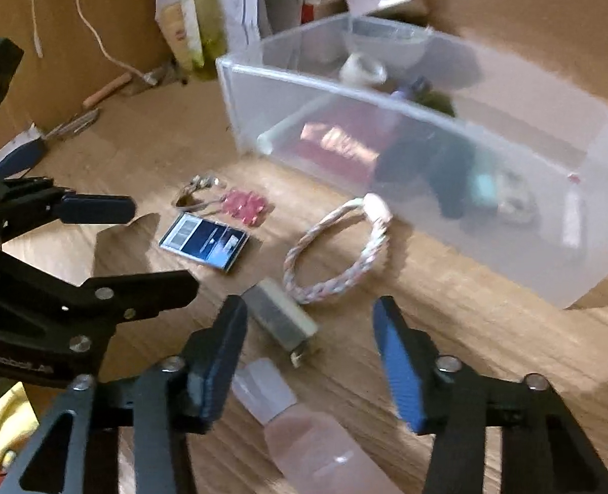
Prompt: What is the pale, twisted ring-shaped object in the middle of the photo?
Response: A braided loop, like a bracelet

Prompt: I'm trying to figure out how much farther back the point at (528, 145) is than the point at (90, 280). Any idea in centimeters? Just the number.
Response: 11.4

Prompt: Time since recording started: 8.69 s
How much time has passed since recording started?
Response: 8.69 s

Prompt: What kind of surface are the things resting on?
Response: They are resting on a light brown surface with a wood grain.

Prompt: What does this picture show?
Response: Black gripper fingers reach over a wooden surface holding a braided loop, a small grey block, a pinkish bottle or tube and other small items, with a clear plastic bin behind them.

